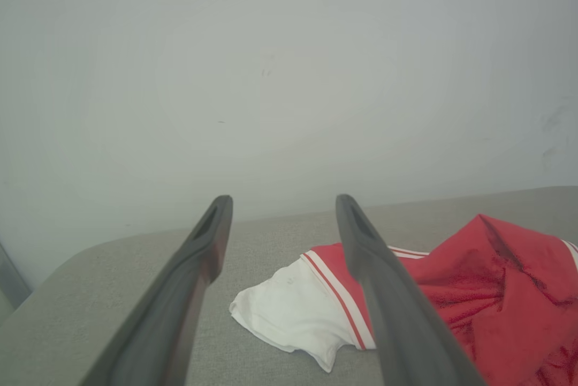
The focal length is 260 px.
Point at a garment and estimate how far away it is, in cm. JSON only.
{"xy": [511, 284], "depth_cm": 22.3}
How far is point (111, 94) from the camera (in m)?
0.516
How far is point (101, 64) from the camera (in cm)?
49.3
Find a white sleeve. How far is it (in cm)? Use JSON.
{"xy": [288, 311], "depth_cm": 27.8}
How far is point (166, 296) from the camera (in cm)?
6.4
